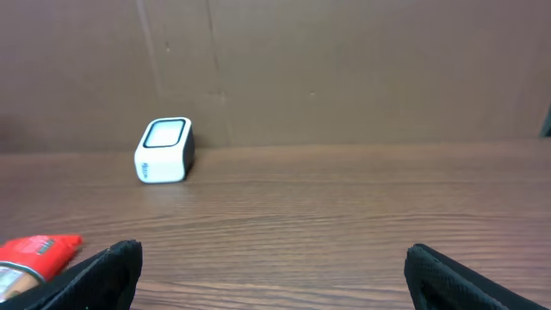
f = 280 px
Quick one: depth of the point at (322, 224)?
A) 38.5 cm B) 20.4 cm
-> A
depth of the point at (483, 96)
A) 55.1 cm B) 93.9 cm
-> A
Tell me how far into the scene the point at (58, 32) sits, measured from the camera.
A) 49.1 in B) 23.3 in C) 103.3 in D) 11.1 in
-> B
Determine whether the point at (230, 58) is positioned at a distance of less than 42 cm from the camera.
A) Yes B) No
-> B
